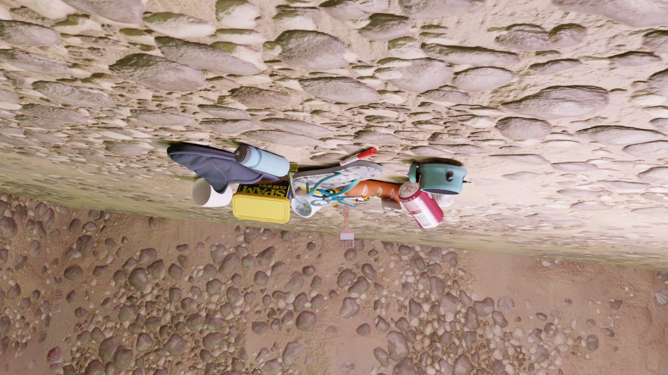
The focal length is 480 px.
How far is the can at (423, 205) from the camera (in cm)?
108.1
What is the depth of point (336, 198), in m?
1.111
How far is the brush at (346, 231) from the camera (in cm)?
153.7
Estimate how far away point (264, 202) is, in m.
1.122
